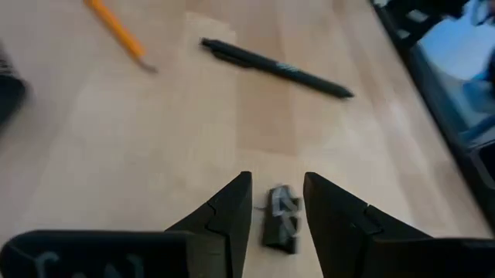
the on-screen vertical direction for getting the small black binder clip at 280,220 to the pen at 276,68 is up
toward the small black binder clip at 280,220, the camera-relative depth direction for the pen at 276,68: closer
